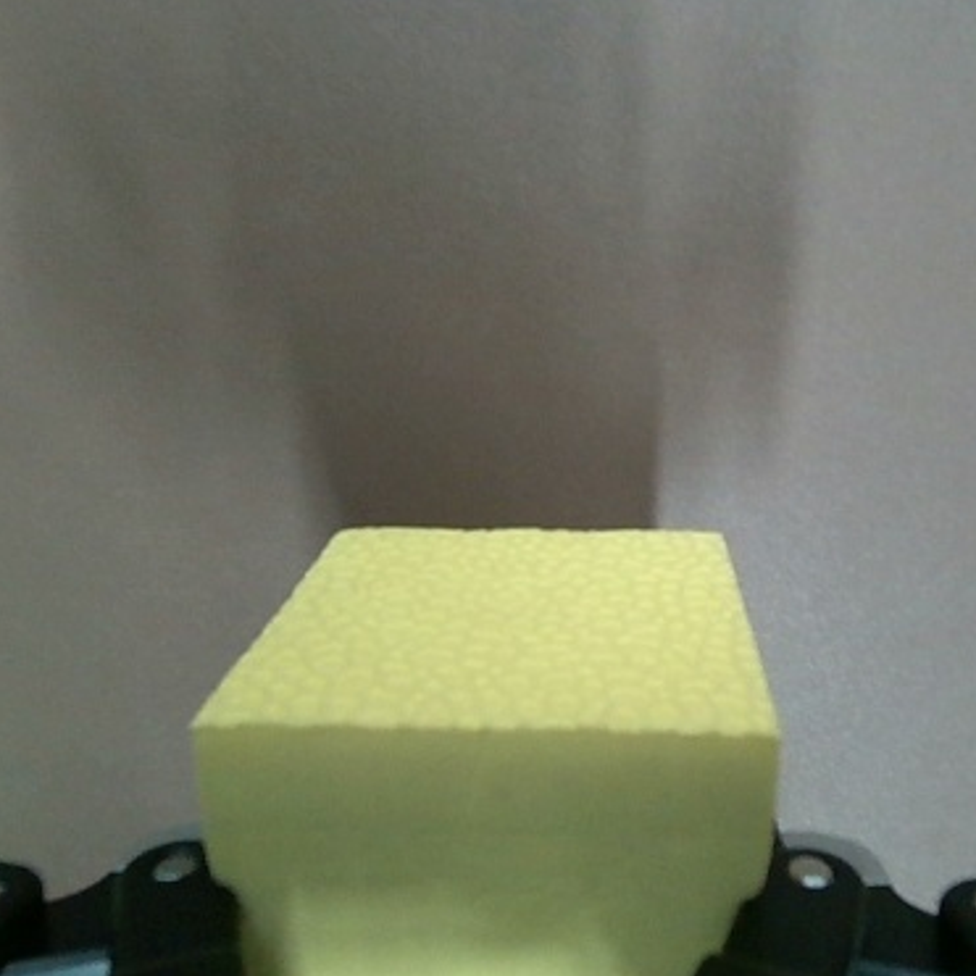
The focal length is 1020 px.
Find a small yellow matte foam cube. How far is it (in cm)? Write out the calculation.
Location: (488, 756)
Endpoints: (201, 786), (774, 786)
Size in pixels = 774 - 201 = 573 px
Actual size ≈ 5.8 cm
Distance from the camera = focal length × actual size / size in pixels = 1020 × 5.8 / 573 = 10.3 cm
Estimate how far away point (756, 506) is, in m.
0.203
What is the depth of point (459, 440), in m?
0.202
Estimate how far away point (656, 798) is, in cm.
10.0
